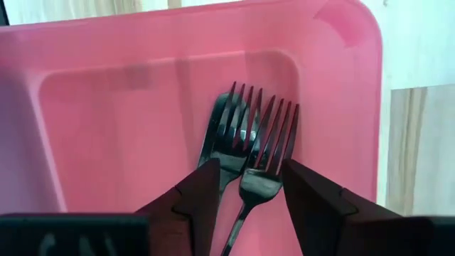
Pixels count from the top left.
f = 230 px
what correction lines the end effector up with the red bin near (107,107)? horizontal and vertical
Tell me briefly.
Shift it 8.8 centimeters to the left and 1.8 centimeters up.
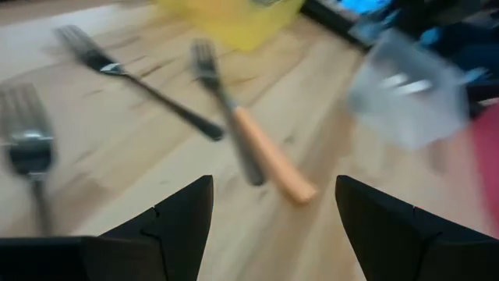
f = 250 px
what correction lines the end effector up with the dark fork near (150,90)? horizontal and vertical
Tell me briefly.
Shift it 10.5 centimeters to the left and 2.1 centimeters up.
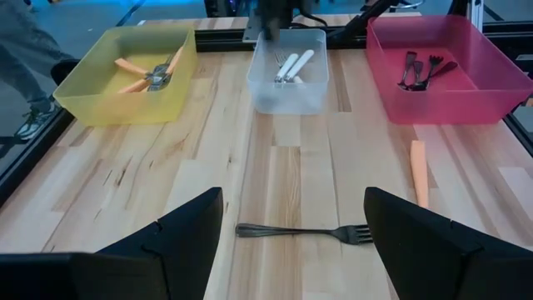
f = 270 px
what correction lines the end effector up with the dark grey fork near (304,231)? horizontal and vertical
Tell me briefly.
Shift it 3.0 centimeters to the right and 13.8 centimeters down.
